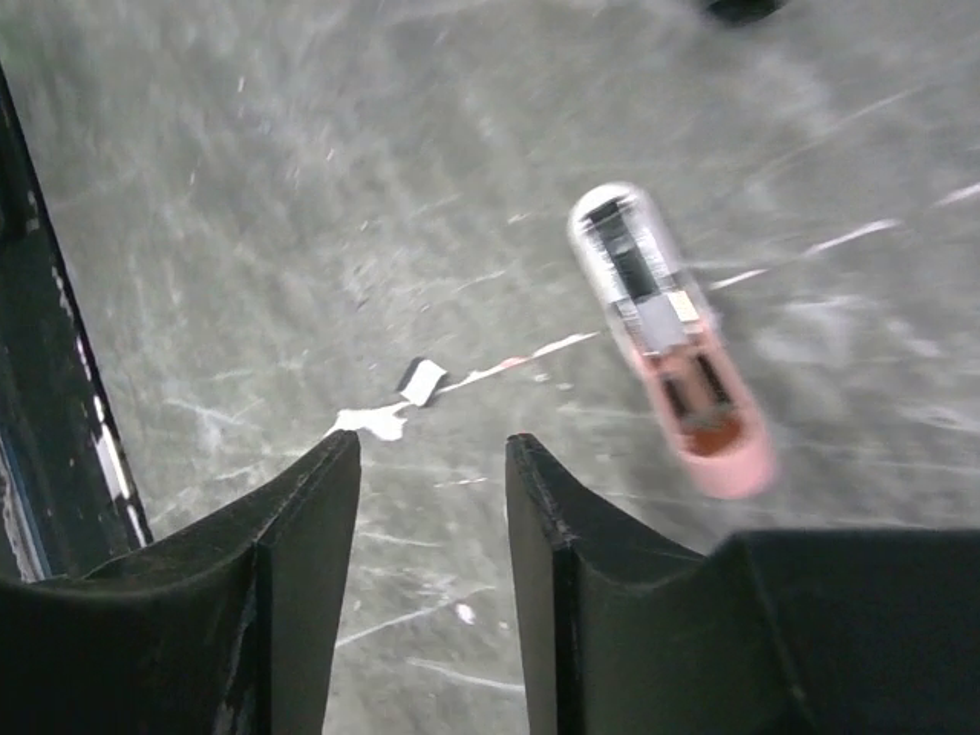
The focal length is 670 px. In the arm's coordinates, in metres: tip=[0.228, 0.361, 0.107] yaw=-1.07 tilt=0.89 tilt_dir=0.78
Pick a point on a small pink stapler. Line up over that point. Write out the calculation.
Small pink stapler: at (650, 294)
Spot straight below the gripper: (531, 407)
Gap right in the image ≈ 0.042 m
Gap up in the image ≈ 0.040 m
Image right, in the arm's axes = (cos(yaw), sin(yaw)) = (cos(-1.07), sin(-1.07)) = (0.480, -0.877)
Image up, in the arm's axes = (-sin(yaw), cos(yaw)) = (0.877, 0.480)
Move = gap right · image right + gap up · image up = 0.042 · (0.480, -0.877) + 0.040 · (0.877, 0.480) = (0.055, -0.018) m
Target = tip + move = (0.228, 0.361) + (0.055, -0.018) = (0.283, 0.343) m
Length of the move = √(0.055² + (-0.018)²) = 0.058 m
Lined up to begin with (within 0.02 m)? 0.058 ≥ 0.02, so no
